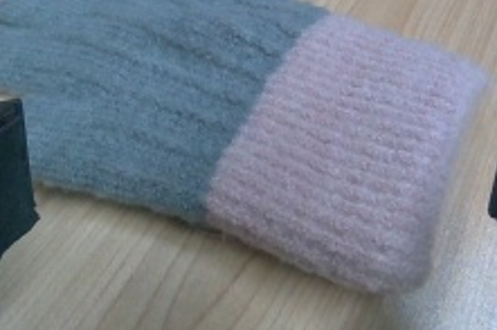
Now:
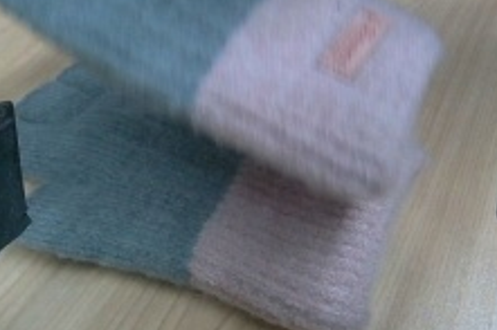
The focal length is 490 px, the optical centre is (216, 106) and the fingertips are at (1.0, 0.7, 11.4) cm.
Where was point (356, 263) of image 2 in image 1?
[417, 204]
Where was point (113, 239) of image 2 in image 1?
[112, 165]
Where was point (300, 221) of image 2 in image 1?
[344, 150]
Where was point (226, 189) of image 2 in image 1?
[250, 110]
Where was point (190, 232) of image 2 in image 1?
[206, 160]
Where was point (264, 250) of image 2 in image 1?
[299, 184]
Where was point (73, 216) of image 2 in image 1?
[62, 137]
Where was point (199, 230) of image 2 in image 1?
[217, 157]
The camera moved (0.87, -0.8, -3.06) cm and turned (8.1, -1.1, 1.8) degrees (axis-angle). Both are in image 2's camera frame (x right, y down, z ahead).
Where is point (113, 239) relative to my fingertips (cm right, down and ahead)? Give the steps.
Match in image 1: (112, 165)
Lens distortion: small
With the camera's turn undone = (112, 165) rotated by (-8.1, 1.1, -1.8) degrees = (122, 240)
Disparity in x = 122 - 113 = 9 px, too small to triangulate
Depth by eye ≈ 15.6 cm
Right of the camera = (x - centre x) * depth / focal length = (113 - 216) * 15.6 / 490 = -3.3 cm
Down from the camera = (y - centre y) * depth / focal length = (239 - 106) * 15.6 / 490 = 4.2 cm
Offset = (right, down, depth) - fingertips = (-3.3, 4.2, 15.6) - (1.0, 0.7, 11.4) = (-4.3, 3.5, 4.2) cm
Between the fingers? no
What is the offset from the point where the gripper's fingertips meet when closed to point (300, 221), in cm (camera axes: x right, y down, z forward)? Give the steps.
Match in image 1: (344, 150)
Lens distortion: small
With the camera's turn undone = (344, 150) rotated by (-8.1, 1.1, -1.8) degrees = (360, 217)
Disparity in x = 360 - 300 = 60 px
Pixels from centre = 360 - 216 = 144 px
Depth = (focal length * move right - pixels from centre * move ahead) / disparity = (490 * 0.87 - 144 * (-3.06)) / 60 = (426.3 - (-440.64)) / 60 = 866.94 / 60 = 14.4 cm
Right of the camera = (x - centre x) * depth / focal length = (300 - 216) * 14.4 / 490 = 2.5 cm
Down from the camera = (y - centre y) * depth / focal length = (221 - 106) * 14.4 / 490 = 3.4 cm
Offset = (right, down, depth) - fingertips = (2.5, 3.4, 14.4) - (1.0, 0.7, 11.4) = (1.5, 2.7, 3.0) cm
Between the fingers? no
